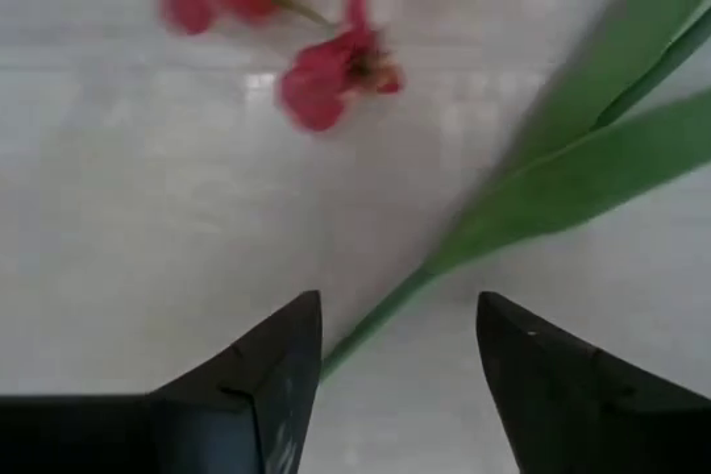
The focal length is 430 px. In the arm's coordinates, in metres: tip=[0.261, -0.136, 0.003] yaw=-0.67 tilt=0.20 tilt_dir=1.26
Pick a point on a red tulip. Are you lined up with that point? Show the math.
Red tulip: pixel (345, 67)
Where the gripper would land: (400, 300)
Error right in the image ≈ -0.015 m
Error up in the image ≈ 0.061 m
Image right, in the arm's axes = (cos(yaw), sin(yaw)) = (cos(-0.67), sin(-0.67)) = (0.784, -0.621)
Image up, in the arm's axes = (-sin(yaw), cos(yaw)) = (0.621, 0.784)
Move = error right × image right + error up × image up = -0.015 × (0.784, -0.621) + 0.061 × (0.621, 0.784) = (0.026, 0.057) m
Goal = tip + move = (0.261, -0.136) + (0.026, 0.057) = (0.287, -0.079) m
Length of the move = √(0.026² + 0.057²) = 0.063 m
Lined up (within 0.02 m)? 0.063 ≥ 0.02, so no
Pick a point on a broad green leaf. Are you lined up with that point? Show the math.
Broad green leaf: pixel (647, 150)
Where the gripper would land: (400, 300)
Error right in the image ≈ 0.062 m
Error up in the image ≈ 0.040 m
Image right, in the arm's axes = (cos(yaw), sin(yaw)) = (cos(-0.67), sin(-0.67)) = (0.784, -0.621)
Image up, in the arm's axes = (-sin(yaw), cos(yaw)) = (0.621, 0.784)
Move = error right × image right + error up × image up = 0.062 × (0.784, -0.621) + 0.040 × (0.621, 0.784) = (0.073, -0.007) m
Goal = tip + move = (0.261, -0.136) + (0.073, -0.007) = (0.334, -0.143) m
Length of the move = √(0.073² + (-0.007)²) = 0.073 m
Lined up (within 0.02 m)? 0.073 ≥ 0.02, so no
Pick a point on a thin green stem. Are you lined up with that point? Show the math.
Thin green stem: pixel (687, 45)
Where the gripper would land: (400, 300)
Error right in the image ≈ 0.069 m
Error up in the image ≈ 0.066 m
Image right, in the arm's axes = (cos(yaw), sin(yaw)) = (cos(-0.67), sin(-0.67)) = (0.784, -0.621)
Image up, in the arm's axes = (-sin(yaw), cos(yaw)) = (0.621, 0.784)
Move = error right × image right + error up × image up = 0.069 × (0.784, -0.621) + 0.066 × (0.621, 0.784) = (0.095, 0.009) m
Goal = tip + move = (0.261, -0.136) + (0.095, 0.009) = (0.356, -0.127) m
Length of the move = √(0.095² + 0.009²) = 0.095 m
Lined up (within 0.02 m)? 0.095 ≥ 0.02, so no
